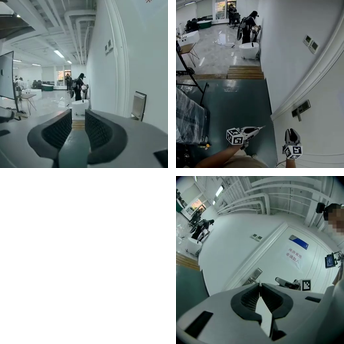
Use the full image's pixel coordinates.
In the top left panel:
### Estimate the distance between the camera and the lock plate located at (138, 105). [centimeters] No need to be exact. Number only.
29

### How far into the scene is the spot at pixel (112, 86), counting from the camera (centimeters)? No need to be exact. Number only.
61

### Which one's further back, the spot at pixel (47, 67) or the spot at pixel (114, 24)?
spot at pixel (47, 67)

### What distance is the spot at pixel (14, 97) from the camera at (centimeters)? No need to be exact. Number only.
98

